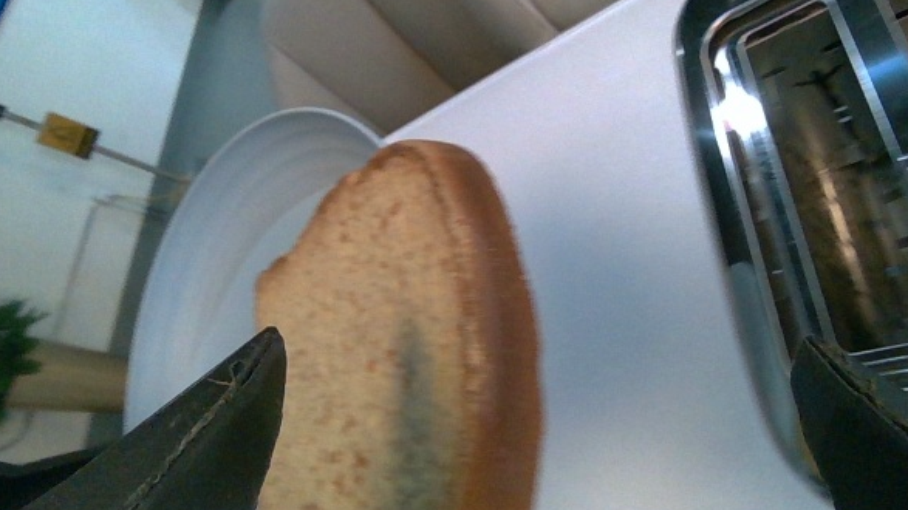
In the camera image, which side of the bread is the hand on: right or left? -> Right
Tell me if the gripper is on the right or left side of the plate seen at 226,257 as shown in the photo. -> Right
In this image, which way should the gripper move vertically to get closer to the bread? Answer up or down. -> Down
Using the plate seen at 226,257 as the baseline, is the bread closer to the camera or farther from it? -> Closer
